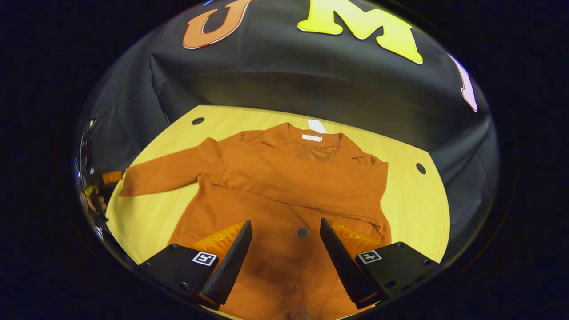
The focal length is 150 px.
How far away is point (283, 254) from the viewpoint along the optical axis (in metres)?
0.20

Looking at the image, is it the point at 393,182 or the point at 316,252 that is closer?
the point at 316,252

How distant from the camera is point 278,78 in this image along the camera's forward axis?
0.37 meters

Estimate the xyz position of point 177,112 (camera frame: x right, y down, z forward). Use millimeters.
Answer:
(-584, -312, 568)

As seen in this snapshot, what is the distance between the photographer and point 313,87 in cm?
37.6

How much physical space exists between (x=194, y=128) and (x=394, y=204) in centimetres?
67.6

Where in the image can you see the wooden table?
(413, 199)

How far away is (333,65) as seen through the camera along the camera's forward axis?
0.935 ft

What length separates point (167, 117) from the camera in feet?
1.84

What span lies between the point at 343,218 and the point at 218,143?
38.0cm

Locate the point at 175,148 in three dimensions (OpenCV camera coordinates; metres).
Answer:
(-0.356, -0.056, 0.365)

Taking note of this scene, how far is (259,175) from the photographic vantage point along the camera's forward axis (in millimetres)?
299

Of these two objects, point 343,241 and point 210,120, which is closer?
point 343,241

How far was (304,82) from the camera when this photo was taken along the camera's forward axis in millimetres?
367

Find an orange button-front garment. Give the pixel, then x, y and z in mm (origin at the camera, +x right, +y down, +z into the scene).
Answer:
(285,186), at (0, 53, 286)

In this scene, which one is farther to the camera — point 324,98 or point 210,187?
point 324,98

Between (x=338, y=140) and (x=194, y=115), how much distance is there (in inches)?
23.01

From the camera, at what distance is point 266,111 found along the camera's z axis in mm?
513

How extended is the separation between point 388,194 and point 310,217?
21.9 cm

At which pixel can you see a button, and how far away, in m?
(302, 232), 0.227 m
